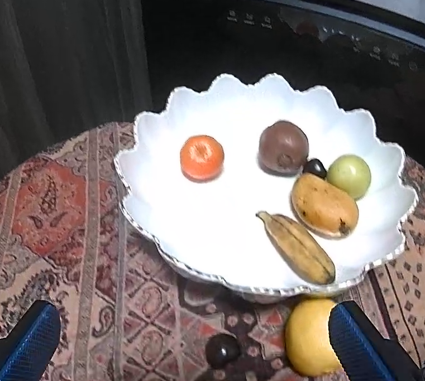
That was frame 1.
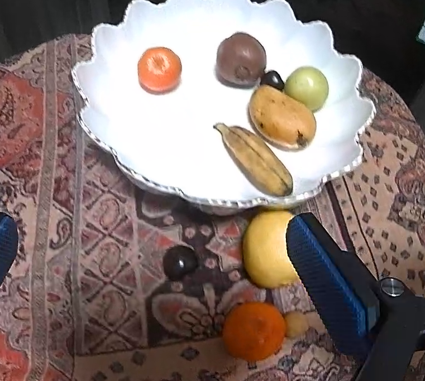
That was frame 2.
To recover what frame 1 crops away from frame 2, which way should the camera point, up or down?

down

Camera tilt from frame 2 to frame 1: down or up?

up

